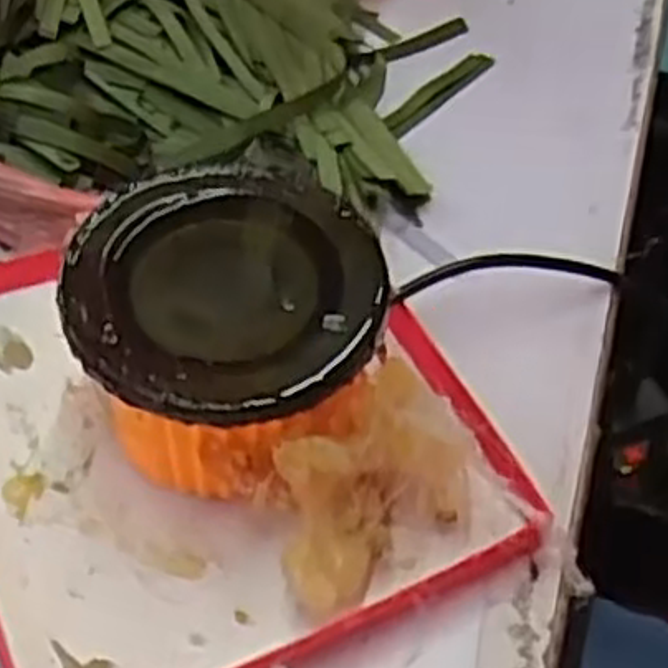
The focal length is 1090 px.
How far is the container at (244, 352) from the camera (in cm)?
40.8
